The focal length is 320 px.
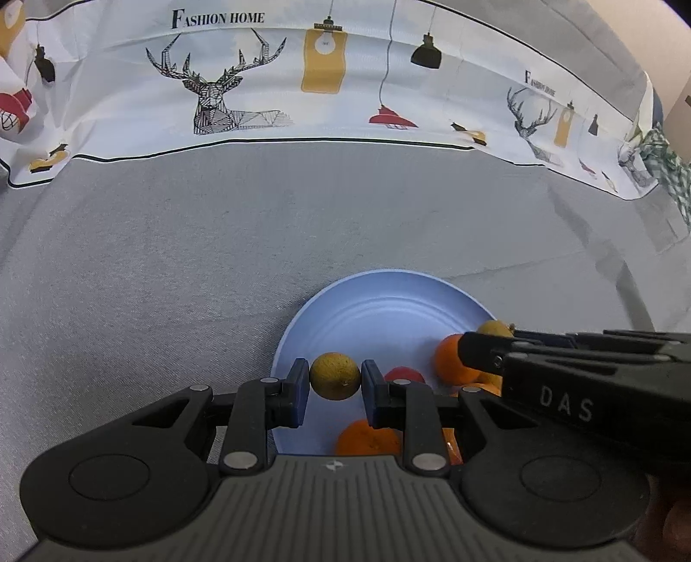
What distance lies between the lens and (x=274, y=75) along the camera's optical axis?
0.366 m

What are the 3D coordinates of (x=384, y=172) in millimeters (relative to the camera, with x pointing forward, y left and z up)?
(348, -53, 135)

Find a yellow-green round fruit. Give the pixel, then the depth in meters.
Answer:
(335,376), 0.144 meters

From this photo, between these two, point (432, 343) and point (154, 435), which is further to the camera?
point (432, 343)

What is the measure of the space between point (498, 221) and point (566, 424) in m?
0.341

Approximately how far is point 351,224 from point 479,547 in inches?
10.96

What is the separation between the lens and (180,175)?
27.8 centimetres

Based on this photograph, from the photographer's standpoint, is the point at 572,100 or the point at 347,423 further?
the point at 572,100

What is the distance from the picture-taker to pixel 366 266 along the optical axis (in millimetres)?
272

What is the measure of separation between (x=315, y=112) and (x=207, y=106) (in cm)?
14.6

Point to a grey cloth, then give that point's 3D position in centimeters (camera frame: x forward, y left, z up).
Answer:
[173, 260], at (23.1, 13.1, 2.4)

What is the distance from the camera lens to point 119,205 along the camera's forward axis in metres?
0.241

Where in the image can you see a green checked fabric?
[665, 173]

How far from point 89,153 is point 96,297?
0.612 ft

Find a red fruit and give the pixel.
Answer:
[404, 374]

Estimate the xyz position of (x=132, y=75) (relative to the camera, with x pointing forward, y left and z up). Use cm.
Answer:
(29.2, 27.6, 28.8)

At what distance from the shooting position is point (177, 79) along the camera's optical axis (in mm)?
323

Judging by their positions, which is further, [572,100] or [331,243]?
[572,100]

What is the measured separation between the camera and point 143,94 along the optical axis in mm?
313

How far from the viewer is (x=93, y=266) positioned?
0.206 metres

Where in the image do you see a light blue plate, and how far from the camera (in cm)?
[380, 311], 24.2 cm

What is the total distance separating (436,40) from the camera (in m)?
0.387
